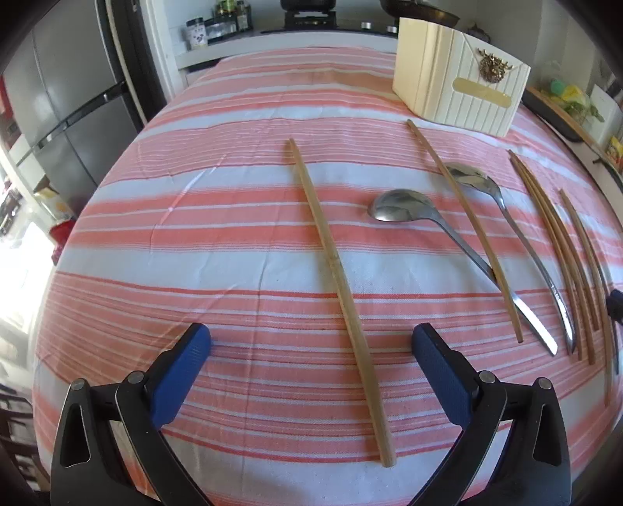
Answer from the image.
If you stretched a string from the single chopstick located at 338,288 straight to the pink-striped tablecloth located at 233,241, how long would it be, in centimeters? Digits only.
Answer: 6.7
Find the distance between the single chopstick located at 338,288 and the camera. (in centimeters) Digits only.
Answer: 12.1
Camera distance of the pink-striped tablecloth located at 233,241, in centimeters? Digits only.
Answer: 13.8
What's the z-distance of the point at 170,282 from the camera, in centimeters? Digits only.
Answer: 12.4
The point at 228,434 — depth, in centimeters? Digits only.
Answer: 8.2
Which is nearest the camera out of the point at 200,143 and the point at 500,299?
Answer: point at 500,299
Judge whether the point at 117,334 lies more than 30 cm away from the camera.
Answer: No
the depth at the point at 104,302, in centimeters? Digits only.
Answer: 11.6
